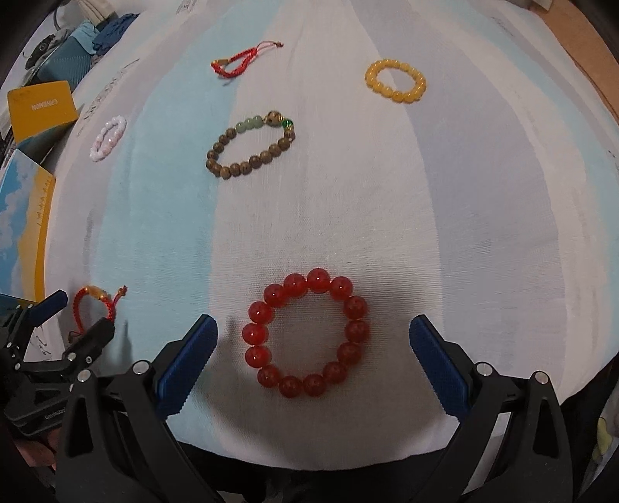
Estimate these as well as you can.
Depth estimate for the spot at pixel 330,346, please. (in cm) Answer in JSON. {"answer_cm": 13.0}
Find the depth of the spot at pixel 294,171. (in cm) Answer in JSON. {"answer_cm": 15.6}
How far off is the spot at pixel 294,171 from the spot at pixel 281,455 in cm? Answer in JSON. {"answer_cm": 19.5}
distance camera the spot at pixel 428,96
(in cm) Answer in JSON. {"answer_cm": 17.0}
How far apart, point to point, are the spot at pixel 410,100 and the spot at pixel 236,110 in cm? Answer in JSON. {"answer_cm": 15.3}
